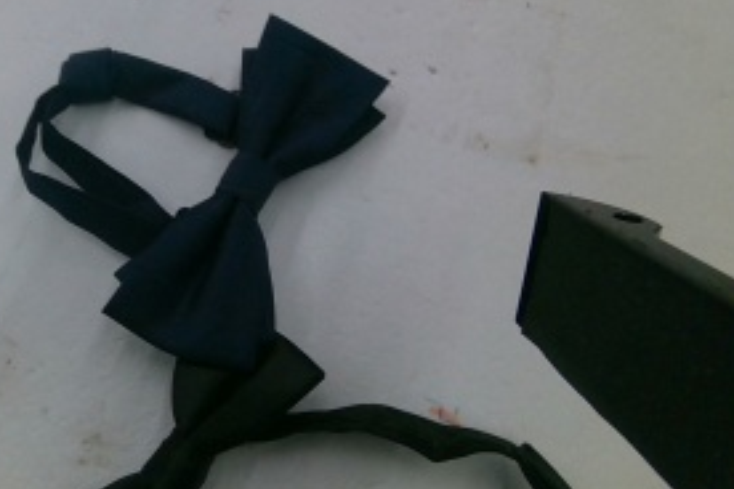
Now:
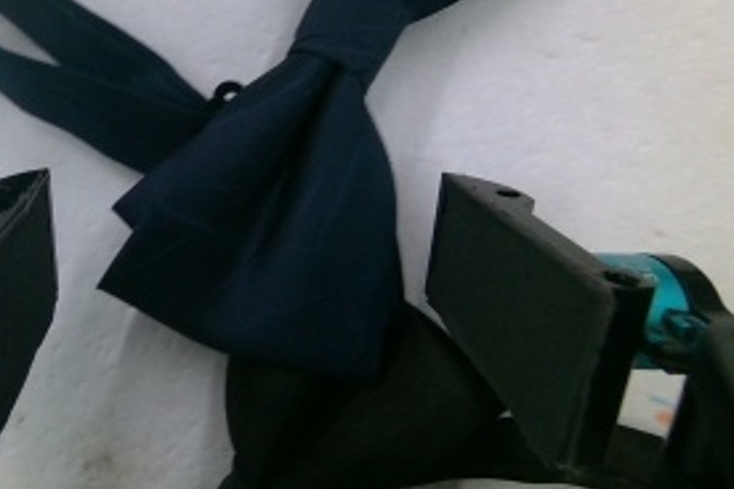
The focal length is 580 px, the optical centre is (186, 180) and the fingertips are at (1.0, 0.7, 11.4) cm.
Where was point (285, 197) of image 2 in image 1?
[207, 267]
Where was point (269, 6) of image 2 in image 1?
[212, 169]
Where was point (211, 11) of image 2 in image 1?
[180, 171]
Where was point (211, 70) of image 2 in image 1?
[177, 202]
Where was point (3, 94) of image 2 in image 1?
[56, 210]
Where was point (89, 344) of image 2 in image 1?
[93, 361]
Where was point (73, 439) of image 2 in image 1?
[77, 425]
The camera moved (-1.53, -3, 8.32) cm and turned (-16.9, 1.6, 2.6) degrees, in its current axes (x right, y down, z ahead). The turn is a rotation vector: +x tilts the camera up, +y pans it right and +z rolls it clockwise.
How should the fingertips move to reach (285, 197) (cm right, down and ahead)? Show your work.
In image 1: (207, 267)
Lens distortion: small
Without the rotation = (207, 267) rotated by (16.9, -1.6, -2.6) degrees = (191, 94)
Shift in y = 94 - 197 = -103 px
Pixels from centre = 94 - 180 = -86 px
Depth = (focal length * move down - pixels from centre * move ahead) / shift = (580 * (-3) - (-86) * 8.32) / (-103) = (-1740 - (-715.52)) / (-103) = -1024.48 / (-103) = 9.9 cm
Right of the camera = (x - centre x) * depth / focal length = (285 - 186) * 9.9 / 580 = 1.7 cm
Down from the camera = (y - centre y) * depth / focal length = (197 - 180) * 9.9 / 580 = 0.3 cm
Offset = (right, down, depth) - fingertips = (1.7, 0.3, 9.9) - (1.0, 0.7, 11.4) = (0.7, -0.4, -1.5) cm
Between the fingers? yes
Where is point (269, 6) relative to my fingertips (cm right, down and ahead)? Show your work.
In image 1: (212, 169)
Lens distortion: small
Without the rotation = (212, 169) rotated by (16.9, -1.6, -2.6) degrees = (192, -9)
Shift in x = 192 - 269 = -77 px
Pixels from centre = 192 - 186 = 6 px
Depth = (focal length * move right - pixels from centre * move ahead) / shift = (580 * (-1.53) - 6 * 8.32) / (-77) = (-887.4 - 49.92) / (-77) = -937.32 / (-77) = 12.2 cm
Right of the camera = (x - centre x) * depth / focal length = (269 - 186) * 12.2 / 580 = 1.7 cm
Down from the camera = (y - centre y) * depth / focal length = (6 - 180) * 12.2 / 580 = -3.7 cm
Offset = (right, down, depth) - fingertips = (1.7, -3.7, 12.2) - (1.0, 0.7, 11.4) = (0.7, -4.4, 0.8) cm
Between the fingers? no
